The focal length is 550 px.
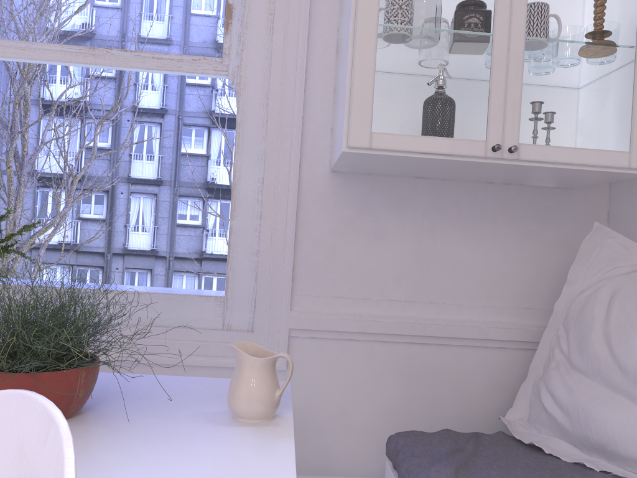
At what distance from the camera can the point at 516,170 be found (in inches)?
60.6

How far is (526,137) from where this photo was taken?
143 centimetres

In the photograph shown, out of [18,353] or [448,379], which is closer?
[18,353]

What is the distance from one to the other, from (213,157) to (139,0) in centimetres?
320

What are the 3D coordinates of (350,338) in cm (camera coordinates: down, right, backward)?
(32, 10, -178)

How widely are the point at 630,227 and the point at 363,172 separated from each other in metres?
0.85

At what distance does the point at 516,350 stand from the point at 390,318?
44cm

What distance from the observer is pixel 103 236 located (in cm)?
501

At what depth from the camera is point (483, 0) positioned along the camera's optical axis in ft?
4.66

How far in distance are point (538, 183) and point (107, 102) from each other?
4303 millimetres

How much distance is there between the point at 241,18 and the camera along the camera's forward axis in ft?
6.25

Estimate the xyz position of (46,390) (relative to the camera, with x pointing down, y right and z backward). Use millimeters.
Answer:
(281, -504, -1022)

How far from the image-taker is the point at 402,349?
5.91ft

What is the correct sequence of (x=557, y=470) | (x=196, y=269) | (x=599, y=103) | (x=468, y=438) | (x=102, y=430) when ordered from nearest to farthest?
(x=102, y=430) < (x=557, y=470) < (x=599, y=103) < (x=468, y=438) < (x=196, y=269)

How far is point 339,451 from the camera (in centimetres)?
179

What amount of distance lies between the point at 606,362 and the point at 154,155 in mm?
4392

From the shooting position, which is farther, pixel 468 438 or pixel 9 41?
pixel 9 41

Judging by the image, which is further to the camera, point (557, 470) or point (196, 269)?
point (196, 269)

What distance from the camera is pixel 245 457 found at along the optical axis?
959 mm

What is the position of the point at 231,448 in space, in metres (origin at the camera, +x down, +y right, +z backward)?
(0.38, -0.16, -0.99)

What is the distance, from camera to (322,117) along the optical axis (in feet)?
5.87

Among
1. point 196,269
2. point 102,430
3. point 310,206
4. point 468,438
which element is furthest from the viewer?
point 196,269

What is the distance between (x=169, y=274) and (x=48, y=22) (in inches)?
133
